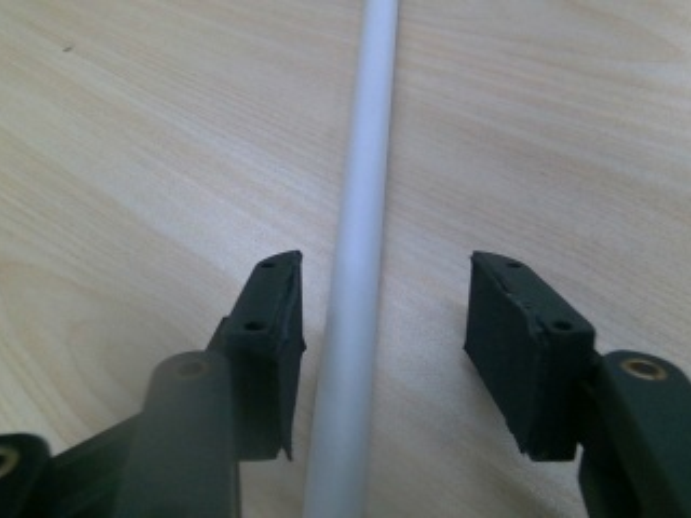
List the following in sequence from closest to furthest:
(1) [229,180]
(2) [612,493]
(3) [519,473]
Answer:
1. (2) [612,493]
2. (3) [519,473]
3. (1) [229,180]

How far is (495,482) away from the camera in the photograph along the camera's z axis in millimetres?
104

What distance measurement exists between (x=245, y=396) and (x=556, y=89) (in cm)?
13.5

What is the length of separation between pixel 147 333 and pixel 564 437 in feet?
0.35

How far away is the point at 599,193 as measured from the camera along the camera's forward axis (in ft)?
0.43

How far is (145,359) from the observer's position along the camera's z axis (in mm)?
128

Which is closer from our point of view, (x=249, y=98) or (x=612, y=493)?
(x=612, y=493)

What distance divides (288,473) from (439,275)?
0.06 meters

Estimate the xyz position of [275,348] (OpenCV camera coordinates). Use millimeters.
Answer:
(-10, 13, 70)

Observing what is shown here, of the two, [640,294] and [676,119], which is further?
[676,119]

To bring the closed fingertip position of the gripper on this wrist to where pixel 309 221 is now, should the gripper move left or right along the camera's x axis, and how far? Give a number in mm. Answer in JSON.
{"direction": "left", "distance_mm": 19}

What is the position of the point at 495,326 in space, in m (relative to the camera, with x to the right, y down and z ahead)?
(0.027, 0.012, 0.083)

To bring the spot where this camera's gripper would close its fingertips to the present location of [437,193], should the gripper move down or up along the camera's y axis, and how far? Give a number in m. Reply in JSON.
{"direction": "up", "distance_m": 0.026}

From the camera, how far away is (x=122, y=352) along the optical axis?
0.426 ft

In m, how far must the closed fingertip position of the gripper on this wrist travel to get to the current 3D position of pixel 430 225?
0.03

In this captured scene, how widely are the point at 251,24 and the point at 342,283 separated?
0.392 feet

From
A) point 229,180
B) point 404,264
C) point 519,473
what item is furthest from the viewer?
point 229,180

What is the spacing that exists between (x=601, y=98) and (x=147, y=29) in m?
0.17

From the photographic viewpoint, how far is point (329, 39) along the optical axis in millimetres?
172

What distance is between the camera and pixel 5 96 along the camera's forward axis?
18.4 centimetres

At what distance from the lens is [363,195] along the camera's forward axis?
0.438ft

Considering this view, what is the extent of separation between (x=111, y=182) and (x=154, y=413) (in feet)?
0.40

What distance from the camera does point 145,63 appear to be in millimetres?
181

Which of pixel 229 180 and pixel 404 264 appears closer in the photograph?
pixel 404 264

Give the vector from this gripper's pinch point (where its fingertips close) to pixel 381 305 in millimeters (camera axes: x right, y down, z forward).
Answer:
(1, 6, 13)

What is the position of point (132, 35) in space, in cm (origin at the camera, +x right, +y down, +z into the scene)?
(-8.6, -9.1, 18.9)

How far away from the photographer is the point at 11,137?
17.3cm
